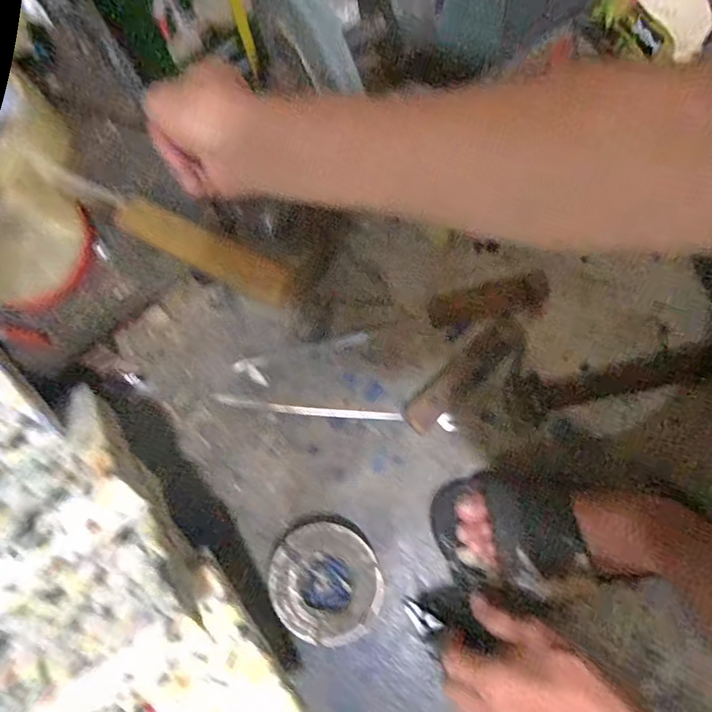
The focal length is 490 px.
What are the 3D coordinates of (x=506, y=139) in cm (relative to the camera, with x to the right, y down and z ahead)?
(7.3, -10.5, 23.6)

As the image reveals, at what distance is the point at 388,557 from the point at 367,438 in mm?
128

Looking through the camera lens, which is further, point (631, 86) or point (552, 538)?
point (552, 538)

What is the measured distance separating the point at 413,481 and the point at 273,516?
0.520 ft

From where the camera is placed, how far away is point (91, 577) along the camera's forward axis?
333 mm

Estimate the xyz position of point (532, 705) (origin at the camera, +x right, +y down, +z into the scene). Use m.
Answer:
(0.133, 0.264, 0.367)

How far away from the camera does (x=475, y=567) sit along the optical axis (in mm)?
494

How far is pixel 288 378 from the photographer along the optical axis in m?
0.563

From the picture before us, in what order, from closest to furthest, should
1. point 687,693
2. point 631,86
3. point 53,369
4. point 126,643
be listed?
point 631,86 → point 126,643 → point 53,369 → point 687,693

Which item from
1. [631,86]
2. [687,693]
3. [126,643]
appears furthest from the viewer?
[687,693]

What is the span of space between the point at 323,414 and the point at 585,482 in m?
0.290

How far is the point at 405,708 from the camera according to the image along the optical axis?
49.5cm

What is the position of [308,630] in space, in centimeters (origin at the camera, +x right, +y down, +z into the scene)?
(-4.6, 26.8, 47.6)

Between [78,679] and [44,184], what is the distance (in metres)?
0.364

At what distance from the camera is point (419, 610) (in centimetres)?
50.4

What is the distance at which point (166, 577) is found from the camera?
32.4 centimetres

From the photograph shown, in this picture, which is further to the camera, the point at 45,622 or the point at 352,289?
the point at 352,289

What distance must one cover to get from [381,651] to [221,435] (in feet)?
0.937

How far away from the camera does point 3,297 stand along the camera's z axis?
38.0 cm

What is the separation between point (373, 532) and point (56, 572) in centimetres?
30.1

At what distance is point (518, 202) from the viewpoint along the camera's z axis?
0.248 m

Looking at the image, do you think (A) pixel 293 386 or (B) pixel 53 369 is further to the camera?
(A) pixel 293 386

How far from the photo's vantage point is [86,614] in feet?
1.029
